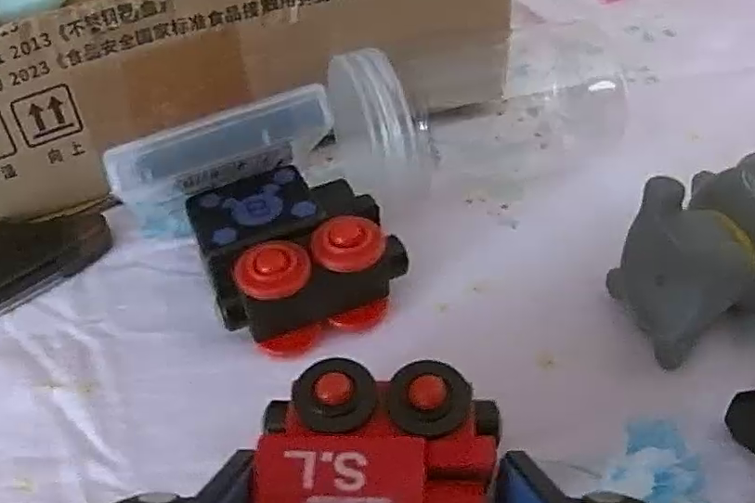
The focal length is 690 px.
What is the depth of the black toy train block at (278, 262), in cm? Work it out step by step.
Physical size ≈ 4.8 cm
Opposite edges: (213, 286), (380, 226)
Size in the image = √((380 - 213)² + (286 - 226)²) = 177 px
Depth = focal length · physical size / size in the image = 690 · 4.8 / 177 = 18.7 cm
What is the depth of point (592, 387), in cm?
18.1
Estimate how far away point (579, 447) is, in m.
0.169
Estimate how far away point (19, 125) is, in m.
0.195
